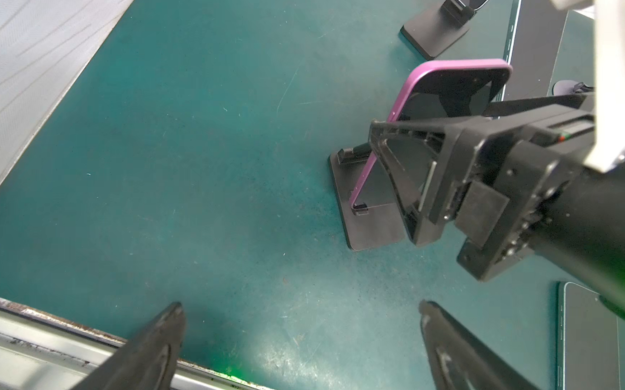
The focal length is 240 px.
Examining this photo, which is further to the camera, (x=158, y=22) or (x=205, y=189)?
(x=158, y=22)

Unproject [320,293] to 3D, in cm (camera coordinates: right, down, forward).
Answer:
(0.7, 9.8, 26.5)

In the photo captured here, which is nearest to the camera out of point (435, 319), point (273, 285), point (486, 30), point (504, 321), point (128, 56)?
point (435, 319)

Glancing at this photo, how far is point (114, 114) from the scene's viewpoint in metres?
0.26

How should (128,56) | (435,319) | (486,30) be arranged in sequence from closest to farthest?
(435,319) → (128,56) → (486,30)

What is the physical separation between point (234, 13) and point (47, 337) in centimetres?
39.8

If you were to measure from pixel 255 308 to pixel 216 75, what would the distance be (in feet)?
0.87

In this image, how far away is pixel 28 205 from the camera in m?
0.23

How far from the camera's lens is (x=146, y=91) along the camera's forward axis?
0.903 ft

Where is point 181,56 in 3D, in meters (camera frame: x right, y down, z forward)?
(-0.171, -0.168, 0.295)

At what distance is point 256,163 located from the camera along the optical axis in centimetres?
28.3

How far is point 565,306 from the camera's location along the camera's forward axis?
1.034ft

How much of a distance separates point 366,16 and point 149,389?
46.3 cm

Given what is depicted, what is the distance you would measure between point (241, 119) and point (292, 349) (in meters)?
0.25

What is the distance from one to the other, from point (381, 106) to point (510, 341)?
12.11 inches

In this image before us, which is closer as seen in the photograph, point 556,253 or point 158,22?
point 556,253

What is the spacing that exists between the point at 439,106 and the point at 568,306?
0.33m

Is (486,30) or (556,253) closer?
(556,253)

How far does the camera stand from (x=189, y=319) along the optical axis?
0.769ft

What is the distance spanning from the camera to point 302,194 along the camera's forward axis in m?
0.29

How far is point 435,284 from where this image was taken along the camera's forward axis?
0.30 m

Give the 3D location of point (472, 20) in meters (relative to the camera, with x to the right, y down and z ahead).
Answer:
(0.281, -0.290, 0.424)

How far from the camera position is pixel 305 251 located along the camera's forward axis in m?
0.27
